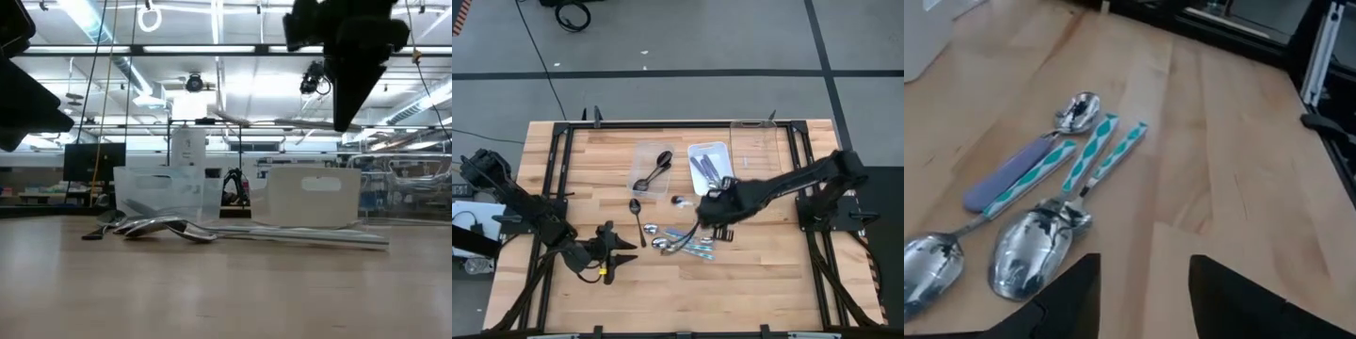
<question>How big is the sideways gap from the hand to the loose spoons @ [1033, 230], and which way?</question>
<answer>5.8 cm left, approximately.</answer>
<question>What distance along the pointing axis separates the jaws from the loose spoons @ [1033, 230]?</question>
<answer>Around 10.4 cm forward.</answer>
